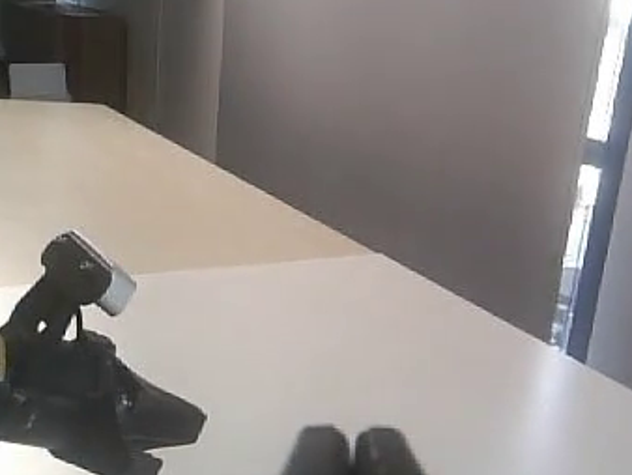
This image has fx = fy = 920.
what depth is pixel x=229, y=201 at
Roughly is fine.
1.7 m
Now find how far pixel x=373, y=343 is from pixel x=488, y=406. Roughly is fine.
0.2 m
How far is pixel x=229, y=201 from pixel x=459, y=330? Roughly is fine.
0.7 m
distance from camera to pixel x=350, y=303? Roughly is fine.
1.3 m
